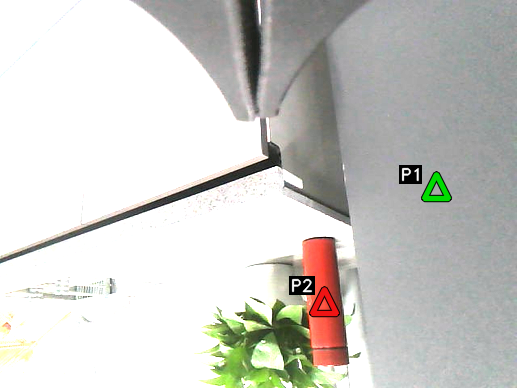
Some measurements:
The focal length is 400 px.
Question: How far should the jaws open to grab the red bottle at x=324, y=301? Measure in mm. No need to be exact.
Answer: 67 millimetres or so.

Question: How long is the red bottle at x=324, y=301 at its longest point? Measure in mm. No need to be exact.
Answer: 247 millimetres.

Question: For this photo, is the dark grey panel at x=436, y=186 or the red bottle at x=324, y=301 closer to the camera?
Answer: It looks like the dark grey panel is nearer.

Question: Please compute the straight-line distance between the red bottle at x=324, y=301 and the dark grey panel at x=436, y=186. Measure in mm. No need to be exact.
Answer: Around 376 millimetres, point to point.

